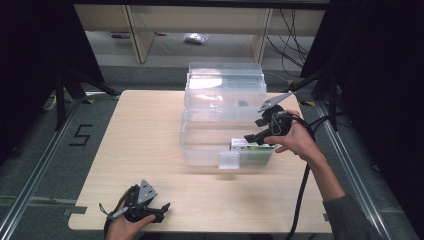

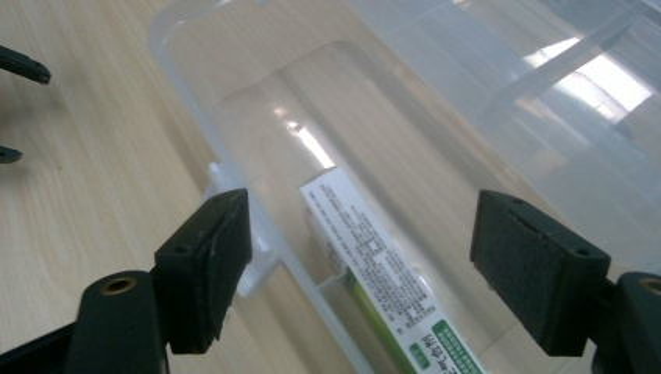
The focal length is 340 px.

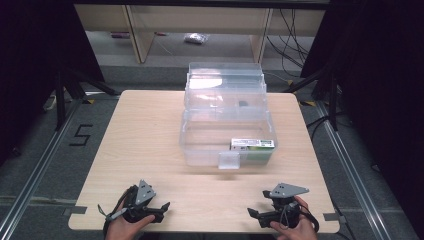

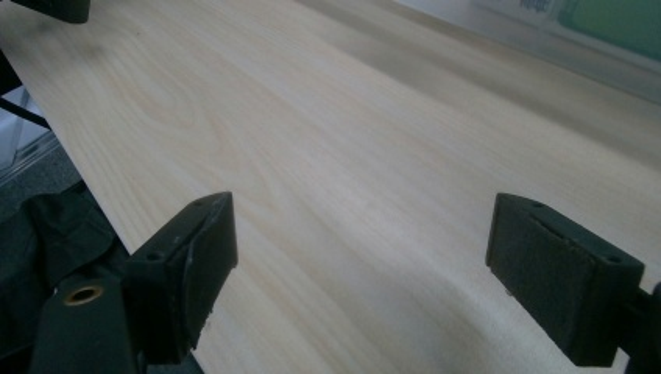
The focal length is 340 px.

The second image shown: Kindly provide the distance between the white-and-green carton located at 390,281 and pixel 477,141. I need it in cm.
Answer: 19.8
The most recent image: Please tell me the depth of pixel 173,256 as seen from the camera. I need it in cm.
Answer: 6.6
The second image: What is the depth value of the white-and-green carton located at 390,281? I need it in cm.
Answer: 16.6
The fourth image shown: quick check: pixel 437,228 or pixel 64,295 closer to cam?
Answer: pixel 64,295
